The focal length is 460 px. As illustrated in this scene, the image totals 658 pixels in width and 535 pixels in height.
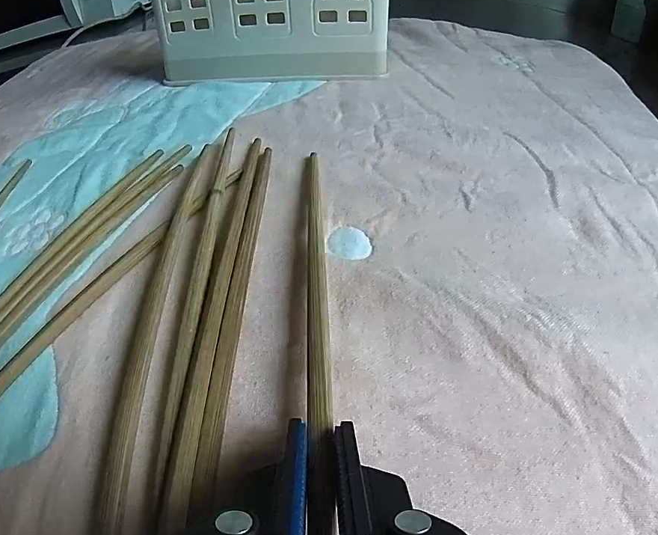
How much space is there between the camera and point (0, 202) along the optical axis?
24.5 cm

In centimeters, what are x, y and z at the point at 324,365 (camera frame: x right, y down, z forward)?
(-0.1, 3.1, 14.6)

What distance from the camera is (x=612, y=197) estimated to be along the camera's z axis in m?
0.231

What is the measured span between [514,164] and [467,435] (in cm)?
17.7

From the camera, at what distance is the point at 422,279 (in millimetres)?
182

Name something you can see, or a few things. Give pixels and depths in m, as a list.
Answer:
- towel (578,297): 0.174 m

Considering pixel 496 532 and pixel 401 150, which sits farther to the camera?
pixel 401 150

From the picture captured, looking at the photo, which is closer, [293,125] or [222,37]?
[293,125]

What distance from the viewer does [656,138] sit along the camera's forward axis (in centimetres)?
30.5

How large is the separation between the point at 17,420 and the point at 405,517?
14.4 centimetres

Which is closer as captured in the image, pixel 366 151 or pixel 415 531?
pixel 415 531

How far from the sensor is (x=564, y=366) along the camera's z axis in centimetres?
14.9

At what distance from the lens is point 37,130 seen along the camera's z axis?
32.4 centimetres

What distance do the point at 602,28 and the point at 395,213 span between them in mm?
1102

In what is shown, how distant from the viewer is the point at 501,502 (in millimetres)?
115

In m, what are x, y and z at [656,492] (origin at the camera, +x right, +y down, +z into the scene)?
(0.110, 0.070, 0.110)

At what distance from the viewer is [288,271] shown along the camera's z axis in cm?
18.7

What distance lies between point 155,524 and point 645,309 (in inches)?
8.20
